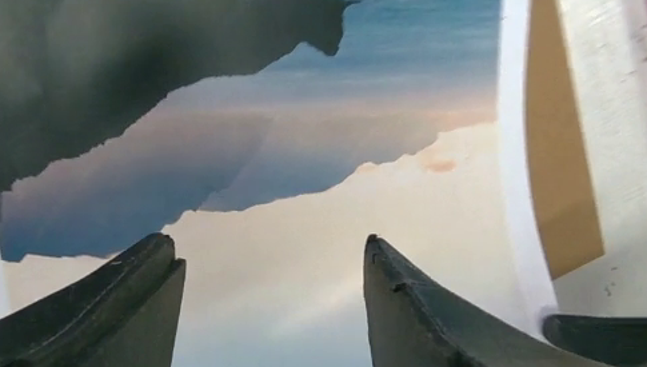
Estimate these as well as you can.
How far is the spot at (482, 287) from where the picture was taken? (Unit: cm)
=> The depth is 36 cm.
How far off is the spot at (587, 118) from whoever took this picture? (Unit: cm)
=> Its depth is about 35 cm.
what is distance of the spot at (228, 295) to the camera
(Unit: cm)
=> 31 cm, roughly.
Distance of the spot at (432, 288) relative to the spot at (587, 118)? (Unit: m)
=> The distance is about 0.29 m.
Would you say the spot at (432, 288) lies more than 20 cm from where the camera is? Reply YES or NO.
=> NO.
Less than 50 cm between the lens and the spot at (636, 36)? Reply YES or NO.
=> YES.
